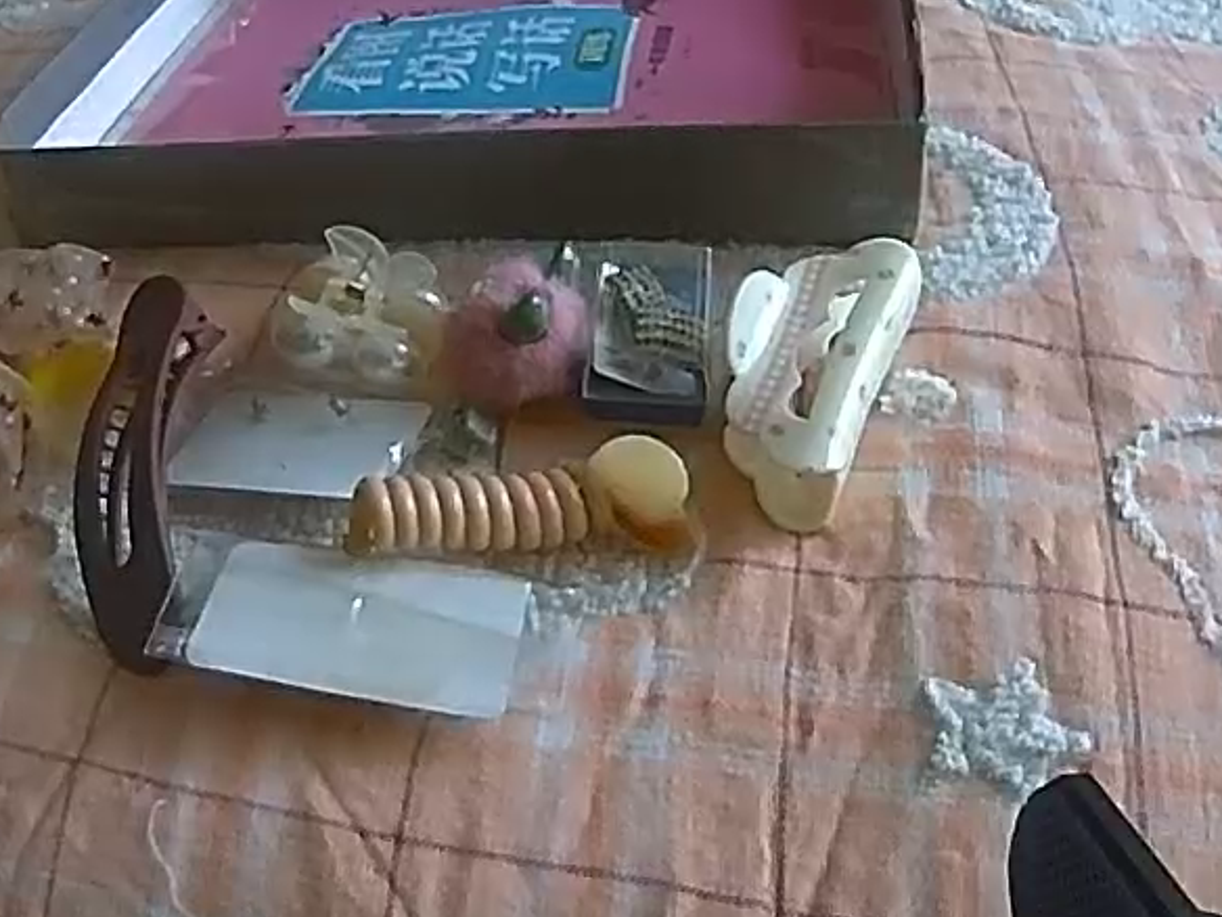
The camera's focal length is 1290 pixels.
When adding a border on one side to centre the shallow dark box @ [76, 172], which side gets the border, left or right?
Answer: left
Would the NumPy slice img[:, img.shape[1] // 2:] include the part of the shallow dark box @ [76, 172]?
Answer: no
